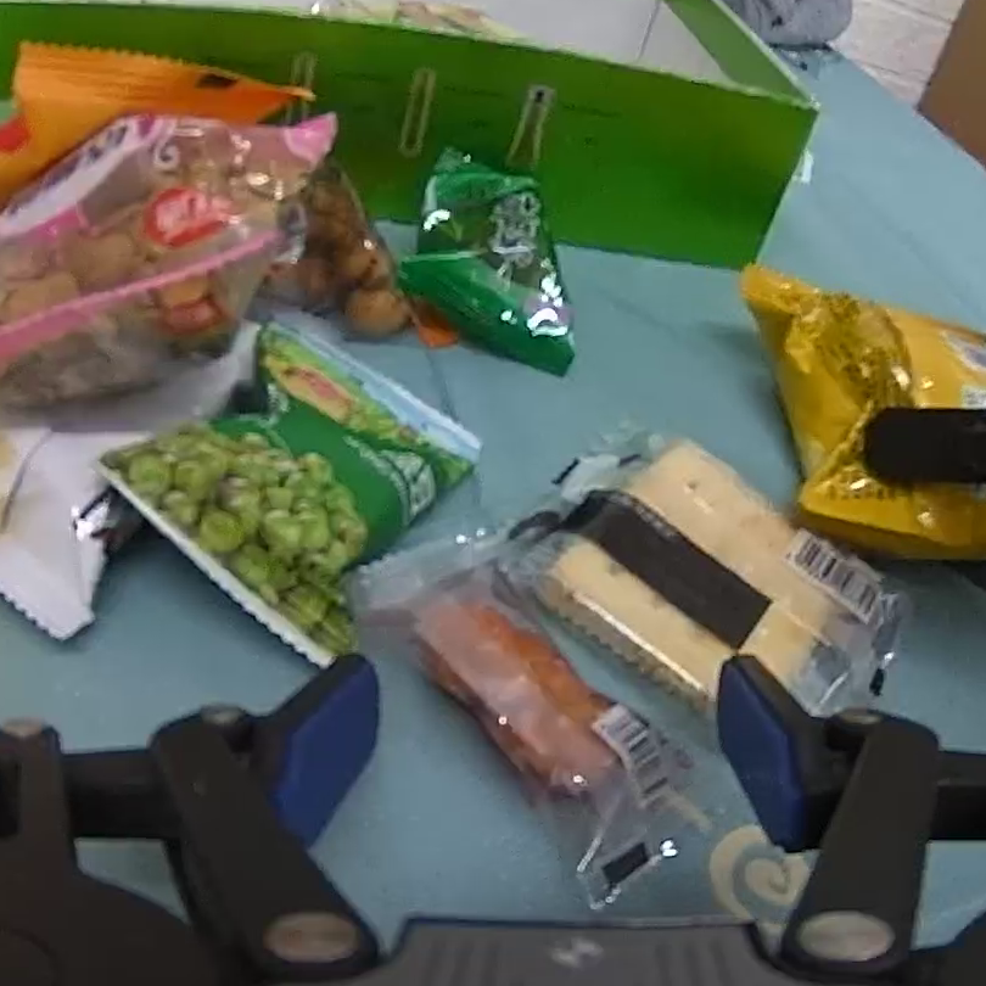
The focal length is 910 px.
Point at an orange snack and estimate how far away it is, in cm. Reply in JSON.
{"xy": [520, 704], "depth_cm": 15.9}
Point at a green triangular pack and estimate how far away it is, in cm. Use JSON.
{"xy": [496, 265], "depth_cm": 24.2}
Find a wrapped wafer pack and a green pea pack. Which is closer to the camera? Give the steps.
Wrapped wafer pack: pixel (702, 570), depth: about 19.7 cm
Green pea pack: pixel (276, 485), depth: about 16.5 cm
Depths: 16.5 < 19.7
Closer: green pea pack
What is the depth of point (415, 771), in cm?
15.8
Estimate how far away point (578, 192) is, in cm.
29.4
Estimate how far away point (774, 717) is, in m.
0.11
